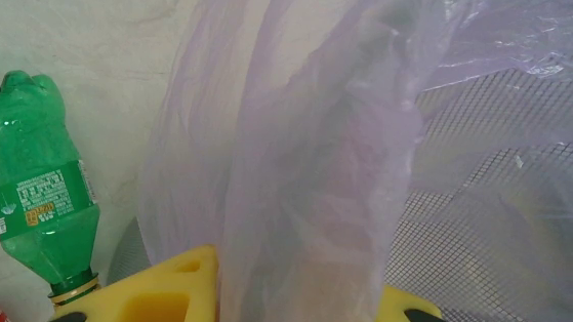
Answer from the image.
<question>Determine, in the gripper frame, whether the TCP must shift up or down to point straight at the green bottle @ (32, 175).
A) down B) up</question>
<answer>A</answer>
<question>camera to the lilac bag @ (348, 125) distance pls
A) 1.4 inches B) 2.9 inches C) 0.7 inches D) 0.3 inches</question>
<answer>B</answer>
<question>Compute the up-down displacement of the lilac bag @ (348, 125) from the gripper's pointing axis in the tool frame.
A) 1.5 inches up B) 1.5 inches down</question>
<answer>A</answer>
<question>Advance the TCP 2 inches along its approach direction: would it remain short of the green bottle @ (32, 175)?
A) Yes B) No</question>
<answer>A</answer>
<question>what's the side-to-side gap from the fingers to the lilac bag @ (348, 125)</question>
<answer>0.7 inches right</answer>
